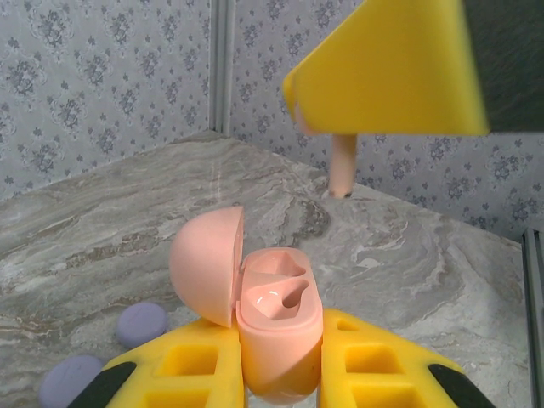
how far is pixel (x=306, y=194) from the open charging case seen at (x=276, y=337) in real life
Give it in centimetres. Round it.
57 cm

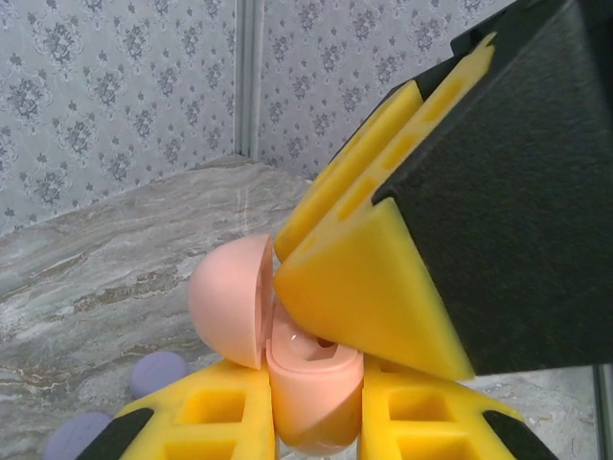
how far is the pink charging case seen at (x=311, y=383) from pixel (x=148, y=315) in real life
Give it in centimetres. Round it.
39 cm

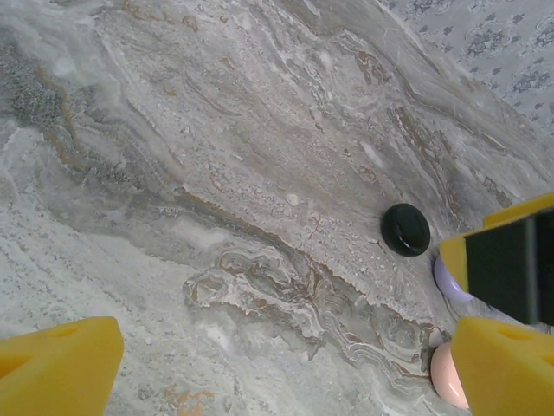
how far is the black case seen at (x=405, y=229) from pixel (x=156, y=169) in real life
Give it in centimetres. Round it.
21 cm

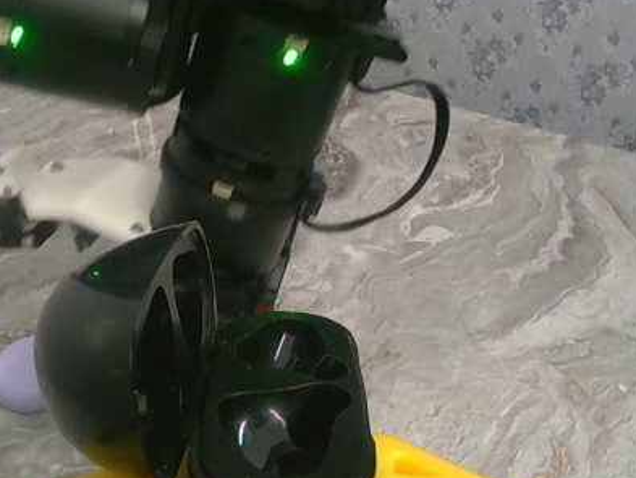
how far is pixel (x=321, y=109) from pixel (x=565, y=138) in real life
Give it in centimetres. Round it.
52 cm

